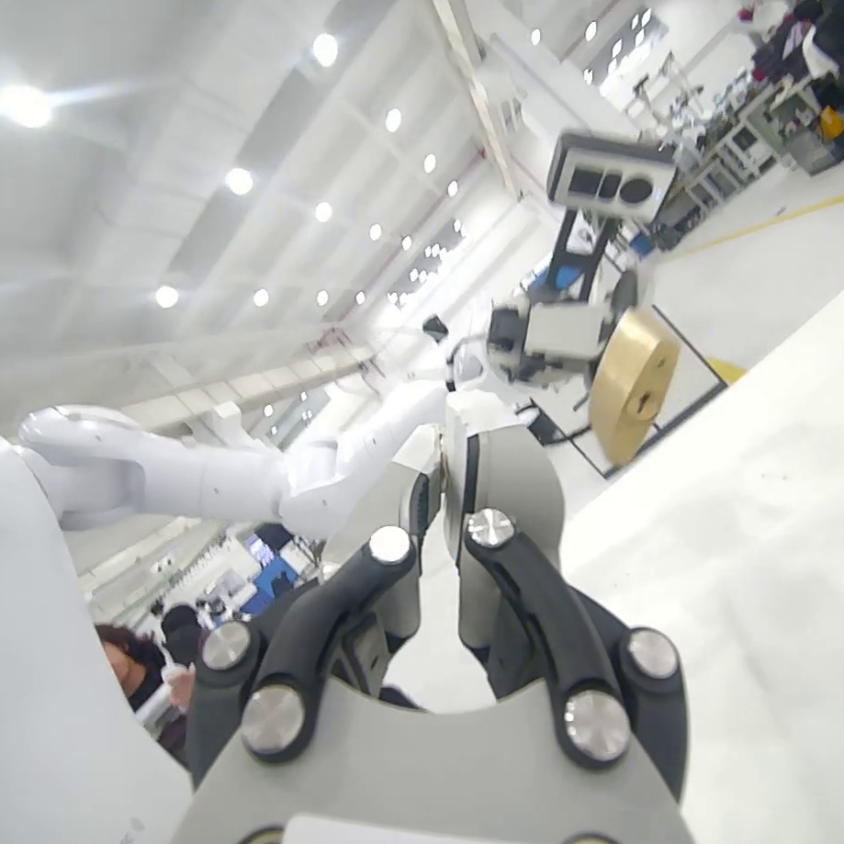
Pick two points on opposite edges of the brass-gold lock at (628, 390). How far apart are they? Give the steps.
Real size ≈ 5.3 cm
Endpoints: (604, 457), (654, 318)
Size in the image = √((654 − 604)² + (457 − 318)²) = 148 px
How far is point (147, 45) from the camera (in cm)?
251.3
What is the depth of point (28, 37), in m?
2.031
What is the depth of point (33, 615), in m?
0.319
